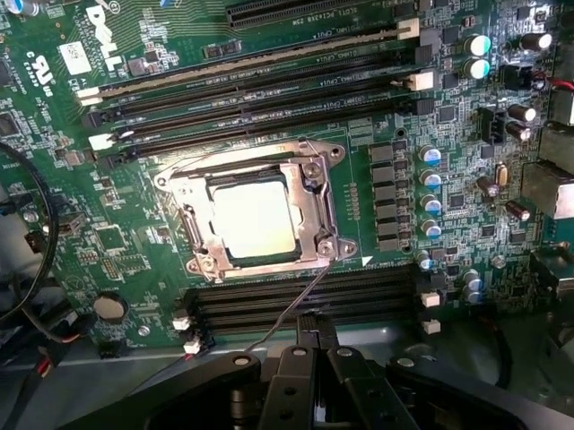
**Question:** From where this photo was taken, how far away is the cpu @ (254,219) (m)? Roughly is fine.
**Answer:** 0.19 m.

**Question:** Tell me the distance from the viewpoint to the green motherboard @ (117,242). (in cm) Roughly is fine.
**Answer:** 21 cm.

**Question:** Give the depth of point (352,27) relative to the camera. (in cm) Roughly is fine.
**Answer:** 15 cm.

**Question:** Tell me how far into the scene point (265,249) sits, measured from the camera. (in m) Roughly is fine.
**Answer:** 0.20 m.

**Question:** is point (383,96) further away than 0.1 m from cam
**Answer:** Yes.

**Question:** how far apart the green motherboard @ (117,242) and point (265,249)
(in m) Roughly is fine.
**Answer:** 0.09 m.

